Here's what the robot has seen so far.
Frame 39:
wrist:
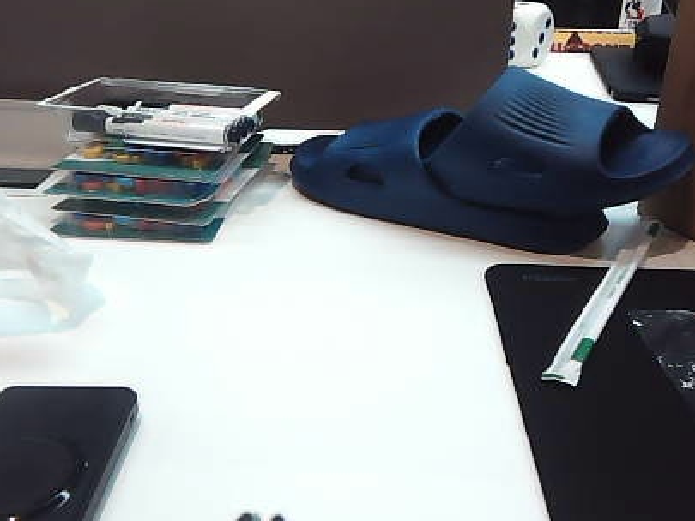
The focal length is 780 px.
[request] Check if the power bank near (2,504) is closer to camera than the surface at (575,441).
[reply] yes
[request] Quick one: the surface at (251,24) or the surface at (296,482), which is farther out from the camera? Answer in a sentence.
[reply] The surface at (251,24) is further.
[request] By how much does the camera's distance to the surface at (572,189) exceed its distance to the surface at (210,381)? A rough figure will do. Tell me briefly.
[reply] 0.12 m more distance.
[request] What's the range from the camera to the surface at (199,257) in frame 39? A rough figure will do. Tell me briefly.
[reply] Maybe 0.57 m.
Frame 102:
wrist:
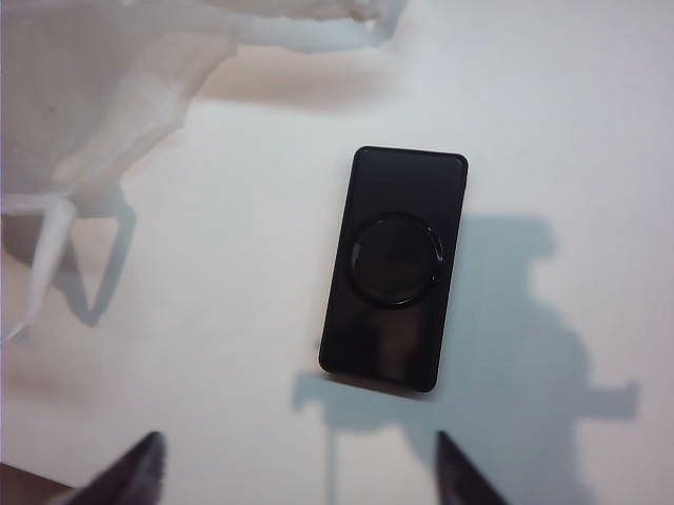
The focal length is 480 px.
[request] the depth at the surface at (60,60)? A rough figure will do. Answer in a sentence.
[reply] I'd estimate 0.35 m.
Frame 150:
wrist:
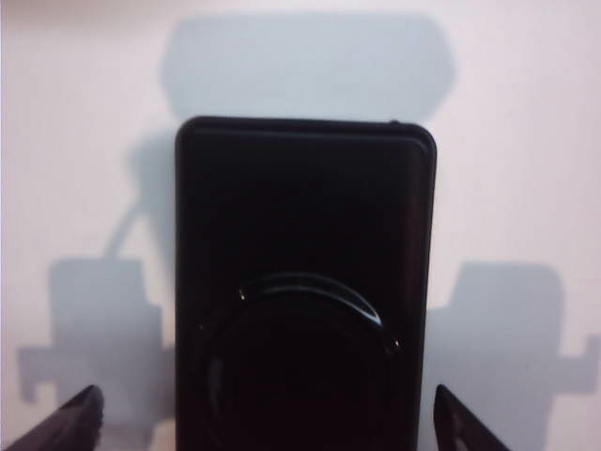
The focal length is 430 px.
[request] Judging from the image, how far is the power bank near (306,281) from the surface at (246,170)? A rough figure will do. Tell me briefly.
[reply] roughly 0.03 m
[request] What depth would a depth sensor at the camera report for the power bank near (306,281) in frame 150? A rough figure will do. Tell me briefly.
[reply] 0.12 m.
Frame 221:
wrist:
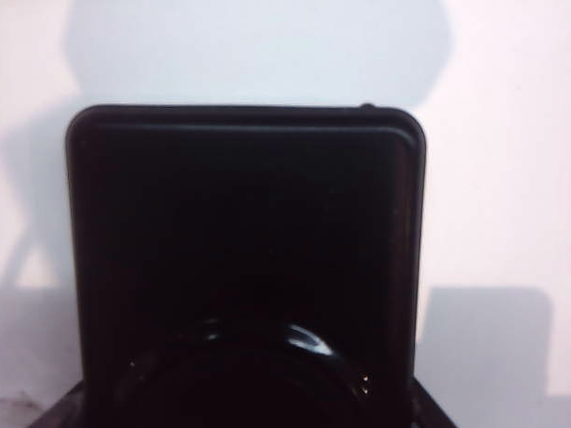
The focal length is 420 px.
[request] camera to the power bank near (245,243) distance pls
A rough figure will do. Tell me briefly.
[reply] Around 0.08 m.
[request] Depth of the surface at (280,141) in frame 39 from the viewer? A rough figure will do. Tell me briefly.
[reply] 0.77 m.
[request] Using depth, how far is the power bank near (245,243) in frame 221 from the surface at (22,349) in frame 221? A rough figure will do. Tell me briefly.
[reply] Close to 0.07 m.
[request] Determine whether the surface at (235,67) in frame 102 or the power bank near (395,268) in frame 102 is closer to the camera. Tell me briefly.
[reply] Should be the power bank near (395,268) in frame 102.
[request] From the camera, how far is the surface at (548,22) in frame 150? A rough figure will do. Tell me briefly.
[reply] Roughly 0.12 m from the viewpoint.
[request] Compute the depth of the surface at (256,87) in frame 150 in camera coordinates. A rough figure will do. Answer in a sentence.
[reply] It's 0.13 m away.
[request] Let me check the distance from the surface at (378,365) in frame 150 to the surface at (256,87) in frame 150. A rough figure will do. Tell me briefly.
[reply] ~0.09 m
